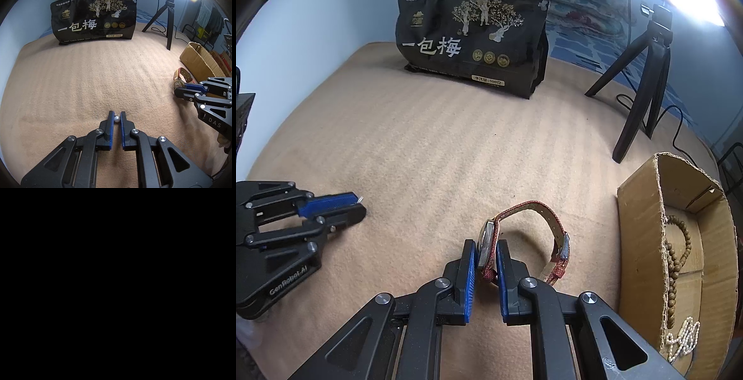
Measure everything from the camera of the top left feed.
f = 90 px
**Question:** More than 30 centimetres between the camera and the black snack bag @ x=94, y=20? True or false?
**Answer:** false

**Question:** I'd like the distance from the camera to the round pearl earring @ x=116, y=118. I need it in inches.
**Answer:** It's about 4.6 inches away.

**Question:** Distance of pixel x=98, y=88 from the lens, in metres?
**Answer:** Estimated at 0.142 metres.

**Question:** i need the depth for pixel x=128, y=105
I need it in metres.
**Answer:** I'd estimate 0.131 metres.

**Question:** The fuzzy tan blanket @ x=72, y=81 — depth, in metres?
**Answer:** Close to 0.146 metres.

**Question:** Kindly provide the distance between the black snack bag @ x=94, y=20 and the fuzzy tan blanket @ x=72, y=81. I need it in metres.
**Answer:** I'd say 0.173 metres.

